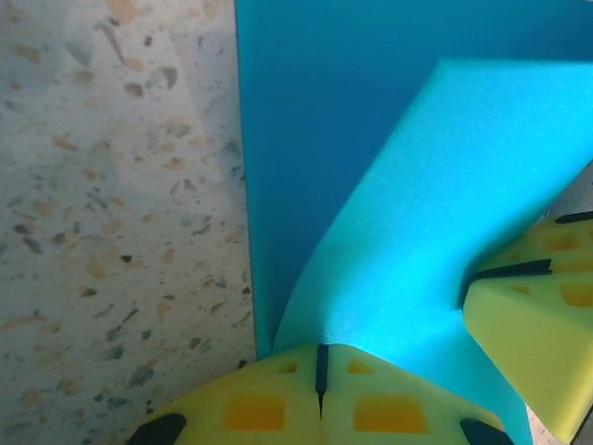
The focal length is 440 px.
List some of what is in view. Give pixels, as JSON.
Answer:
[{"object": "sheet", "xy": [405, 153]}]

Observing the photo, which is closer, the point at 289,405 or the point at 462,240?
the point at 289,405

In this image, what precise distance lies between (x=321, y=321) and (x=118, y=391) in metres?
0.039

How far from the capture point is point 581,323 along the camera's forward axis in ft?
0.310

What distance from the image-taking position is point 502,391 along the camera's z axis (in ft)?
0.505

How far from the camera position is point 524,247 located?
0.415 ft

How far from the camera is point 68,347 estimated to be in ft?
0.199

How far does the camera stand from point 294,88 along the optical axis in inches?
2.56

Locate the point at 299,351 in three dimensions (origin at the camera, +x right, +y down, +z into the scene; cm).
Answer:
(0.1, 2.5, 8.6)

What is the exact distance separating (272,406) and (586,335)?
0.071m

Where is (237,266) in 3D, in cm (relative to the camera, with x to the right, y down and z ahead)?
(-1.0, 0.7, 7.3)

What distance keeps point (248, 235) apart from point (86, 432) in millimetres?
38

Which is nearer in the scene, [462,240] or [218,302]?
[218,302]

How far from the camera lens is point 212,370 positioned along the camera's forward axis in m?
0.078

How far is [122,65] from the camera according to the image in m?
0.052

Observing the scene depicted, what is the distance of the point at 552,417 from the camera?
0.105m

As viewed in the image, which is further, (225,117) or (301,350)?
(301,350)

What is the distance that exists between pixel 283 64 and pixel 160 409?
55mm
